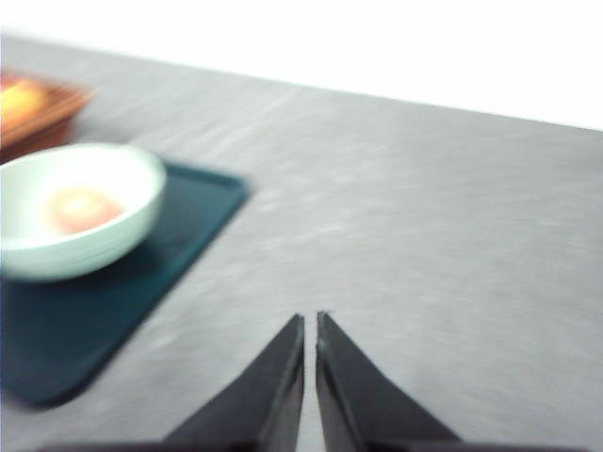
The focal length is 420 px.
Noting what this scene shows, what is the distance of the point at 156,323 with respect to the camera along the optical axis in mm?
299

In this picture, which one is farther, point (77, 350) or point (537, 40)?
point (537, 40)

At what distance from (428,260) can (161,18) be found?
0.64 meters

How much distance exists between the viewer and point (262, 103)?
645 mm

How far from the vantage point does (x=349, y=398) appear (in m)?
0.08

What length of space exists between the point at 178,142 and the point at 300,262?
264mm

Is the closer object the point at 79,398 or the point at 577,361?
the point at 79,398

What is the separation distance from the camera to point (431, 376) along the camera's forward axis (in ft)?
0.91

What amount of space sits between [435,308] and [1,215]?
339 mm

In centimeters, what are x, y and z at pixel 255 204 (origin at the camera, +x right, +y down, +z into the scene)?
(-5.4, -2.0, 42.5)

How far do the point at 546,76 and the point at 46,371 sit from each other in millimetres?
670

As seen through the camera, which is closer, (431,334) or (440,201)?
(431,334)

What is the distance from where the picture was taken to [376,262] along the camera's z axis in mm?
364

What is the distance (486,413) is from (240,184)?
0.978ft

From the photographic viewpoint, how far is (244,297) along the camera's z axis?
323mm

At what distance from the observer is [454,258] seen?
37.2 cm

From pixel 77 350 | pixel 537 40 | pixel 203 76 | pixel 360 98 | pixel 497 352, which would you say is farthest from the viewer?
pixel 203 76

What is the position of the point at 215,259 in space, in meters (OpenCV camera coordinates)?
(-0.079, 0.029, 0.356)

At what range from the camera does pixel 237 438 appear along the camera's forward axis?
0.07m

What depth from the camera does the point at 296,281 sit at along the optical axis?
1.114ft

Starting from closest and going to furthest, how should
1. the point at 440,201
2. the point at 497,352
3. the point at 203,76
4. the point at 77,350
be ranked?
the point at 77,350
the point at 497,352
the point at 440,201
the point at 203,76

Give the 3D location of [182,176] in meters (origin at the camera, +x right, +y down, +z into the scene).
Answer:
(-0.135, -0.051, 0.454)

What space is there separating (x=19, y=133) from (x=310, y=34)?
44.2 cm
